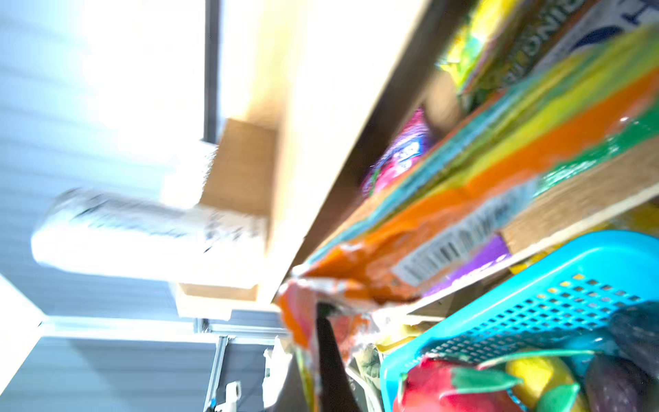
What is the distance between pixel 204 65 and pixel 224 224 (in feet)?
0.737

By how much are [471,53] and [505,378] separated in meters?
0.266

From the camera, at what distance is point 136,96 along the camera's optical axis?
1.078 feet

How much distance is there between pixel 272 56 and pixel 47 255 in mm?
273

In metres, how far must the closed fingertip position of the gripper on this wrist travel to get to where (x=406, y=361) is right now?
0.304

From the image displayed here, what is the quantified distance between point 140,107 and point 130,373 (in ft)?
2.814

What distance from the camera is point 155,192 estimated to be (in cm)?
44.5

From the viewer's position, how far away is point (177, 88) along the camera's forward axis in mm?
325

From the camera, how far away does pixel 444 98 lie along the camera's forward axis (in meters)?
0.237

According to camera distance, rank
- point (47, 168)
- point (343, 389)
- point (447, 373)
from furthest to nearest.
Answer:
1. point (47, 168)
2. point (447, 373)
3. point (343, 389)

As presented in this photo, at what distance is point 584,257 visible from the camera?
0.555 ft

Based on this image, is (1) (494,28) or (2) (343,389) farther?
(1) (494,28)

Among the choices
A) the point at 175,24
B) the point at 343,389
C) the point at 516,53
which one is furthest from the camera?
the point at 175,24

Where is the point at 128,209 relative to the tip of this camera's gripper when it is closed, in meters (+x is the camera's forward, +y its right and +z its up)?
(0.072, -0.135, 0.044)

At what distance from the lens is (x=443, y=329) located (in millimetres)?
268

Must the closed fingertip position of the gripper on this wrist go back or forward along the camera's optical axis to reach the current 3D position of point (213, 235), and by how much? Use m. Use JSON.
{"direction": "forward", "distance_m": 0.084}

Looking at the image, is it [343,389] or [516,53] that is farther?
[516,53]

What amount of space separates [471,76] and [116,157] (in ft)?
1.660

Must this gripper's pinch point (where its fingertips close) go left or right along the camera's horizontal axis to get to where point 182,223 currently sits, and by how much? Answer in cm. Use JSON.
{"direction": "left", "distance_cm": 10.1}

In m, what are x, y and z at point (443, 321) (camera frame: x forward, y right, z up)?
(0.270, 0.147, -0.132)

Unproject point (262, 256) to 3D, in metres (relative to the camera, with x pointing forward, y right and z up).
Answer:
(0.186, -0.045, -0.042)

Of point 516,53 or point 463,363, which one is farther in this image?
point 463,363

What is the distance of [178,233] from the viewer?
170mm

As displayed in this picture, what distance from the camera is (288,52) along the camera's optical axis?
283 millimetres

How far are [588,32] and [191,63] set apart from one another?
0.360 m

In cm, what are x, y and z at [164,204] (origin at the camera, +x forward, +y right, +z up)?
(18.2, -12.0, -0.3)

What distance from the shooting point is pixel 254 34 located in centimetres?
27.2
